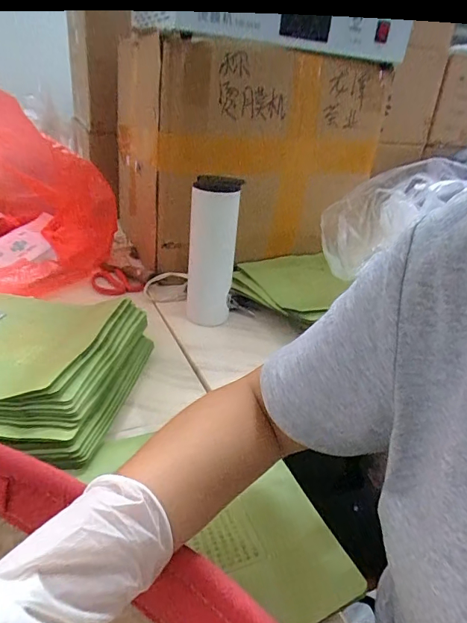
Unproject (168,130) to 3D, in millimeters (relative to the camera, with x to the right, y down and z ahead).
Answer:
(-108, -304, 729)

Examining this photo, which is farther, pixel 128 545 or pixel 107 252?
pixel 107 252

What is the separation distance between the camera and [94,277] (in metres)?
0.777

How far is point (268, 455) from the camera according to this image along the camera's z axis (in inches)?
13.50

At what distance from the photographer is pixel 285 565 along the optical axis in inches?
13.67

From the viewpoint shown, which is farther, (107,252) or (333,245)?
(107,252)

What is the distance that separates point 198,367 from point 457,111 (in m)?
1.502

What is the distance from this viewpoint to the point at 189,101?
720mm

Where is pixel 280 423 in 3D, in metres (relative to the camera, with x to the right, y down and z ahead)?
(0.034, 0.080, 0.310)

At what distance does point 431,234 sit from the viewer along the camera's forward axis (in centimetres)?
23.6

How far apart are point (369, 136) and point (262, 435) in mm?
691

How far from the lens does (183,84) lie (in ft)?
2.196

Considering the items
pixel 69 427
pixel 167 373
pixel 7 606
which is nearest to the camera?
pixel 7 606

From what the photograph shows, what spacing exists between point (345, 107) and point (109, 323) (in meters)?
0.572

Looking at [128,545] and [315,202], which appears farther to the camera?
[315,202]

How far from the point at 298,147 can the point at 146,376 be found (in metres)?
0.492

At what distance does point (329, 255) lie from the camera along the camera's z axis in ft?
2.301

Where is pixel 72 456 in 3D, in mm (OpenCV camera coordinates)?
(-149, 134, 403)

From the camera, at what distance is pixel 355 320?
27.1cm

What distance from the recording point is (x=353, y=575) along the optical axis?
32.9 cm

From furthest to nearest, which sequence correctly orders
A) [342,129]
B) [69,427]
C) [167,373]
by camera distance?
[342,129] → [167,373] → [69,427]

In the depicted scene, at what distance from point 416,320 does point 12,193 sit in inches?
35.42

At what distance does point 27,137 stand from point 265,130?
0.388 m
